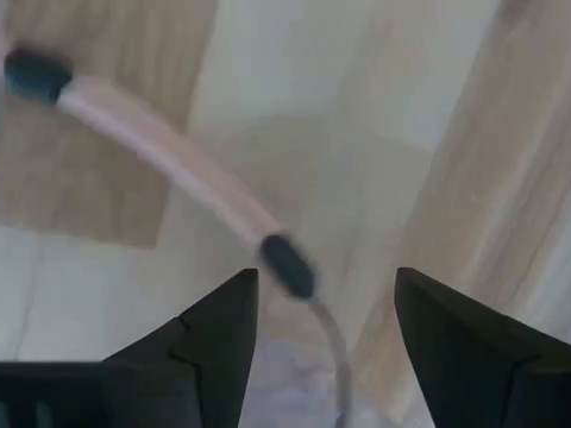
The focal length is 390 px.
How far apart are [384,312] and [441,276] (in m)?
0.030

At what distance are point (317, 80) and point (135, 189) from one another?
6.5 centimetres

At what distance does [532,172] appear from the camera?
161 mm

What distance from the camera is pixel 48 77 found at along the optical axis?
0.096 meters

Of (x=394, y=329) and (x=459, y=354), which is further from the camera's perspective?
(x=394, y=329)

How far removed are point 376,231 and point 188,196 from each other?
0.071 meters

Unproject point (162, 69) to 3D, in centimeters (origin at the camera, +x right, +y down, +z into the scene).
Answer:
(-3.4, -4.0, 10.7)

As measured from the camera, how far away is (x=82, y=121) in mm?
105

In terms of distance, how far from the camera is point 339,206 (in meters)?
0.138

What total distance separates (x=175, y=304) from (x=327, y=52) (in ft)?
0.315

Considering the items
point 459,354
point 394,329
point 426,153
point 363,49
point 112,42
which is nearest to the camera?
point 459,354

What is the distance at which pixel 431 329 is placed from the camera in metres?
0.083

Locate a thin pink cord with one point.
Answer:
(164, 148)

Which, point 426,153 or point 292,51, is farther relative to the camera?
point 426,153

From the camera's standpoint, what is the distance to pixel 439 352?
0.262ft

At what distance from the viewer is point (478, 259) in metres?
0.169

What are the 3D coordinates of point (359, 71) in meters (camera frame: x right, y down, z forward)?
(0.024, -0.046, 0.124)

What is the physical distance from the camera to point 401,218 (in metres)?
0.148
